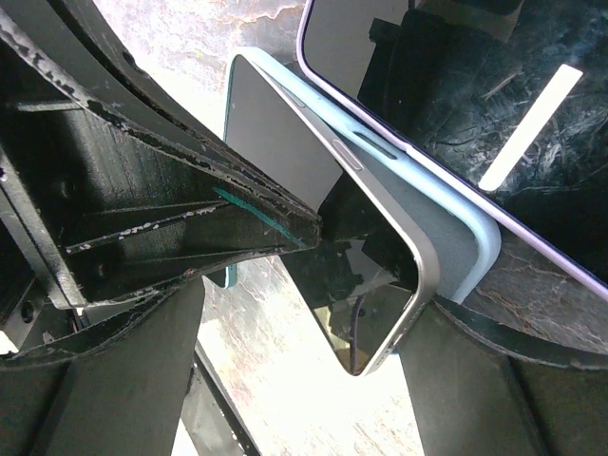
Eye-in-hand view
If an object sitting exactly at the photo's centre swapped places with the light blue case at (482, 225), which way would that object move, left or right? Answer: right
Could the gripper sweep through the whole left half of the photo and hit the part of the light blue case at (482, 225)? Answer: no
